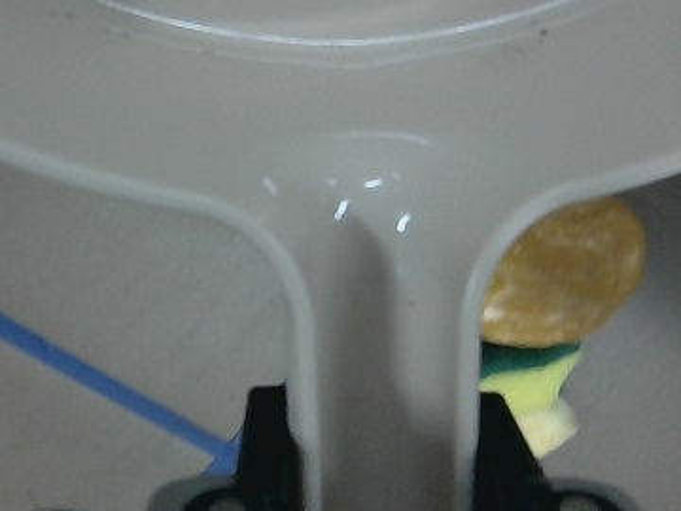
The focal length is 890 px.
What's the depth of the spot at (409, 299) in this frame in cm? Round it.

The z-distance from the camera to the spot at (409, 299) is 15 cm.

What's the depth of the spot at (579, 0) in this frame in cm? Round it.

The z-distance from the camera to the spot at (579, 0) is 18 cm.

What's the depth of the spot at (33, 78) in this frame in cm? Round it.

The z-distance from the camera to the spot at (33, 78) is 16 cm.

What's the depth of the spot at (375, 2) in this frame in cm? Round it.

The z-distance from the camera to the spot at (375, 2) is 19 cm.

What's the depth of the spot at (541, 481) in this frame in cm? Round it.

The z-distance from the camera to the spot at (541, 481) is 13 cm.

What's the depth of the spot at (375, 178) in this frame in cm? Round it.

The z-distance from the camera to the spot at (375, 178) is 16 cm.

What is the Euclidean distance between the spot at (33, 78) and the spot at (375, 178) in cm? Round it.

The direct distance between the spot at (33, 78) and the spot at (375, 178) works out to 6 cm.

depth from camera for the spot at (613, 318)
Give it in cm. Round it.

The camera's distance to the spot at (613, 318) comes out to 36 cm.

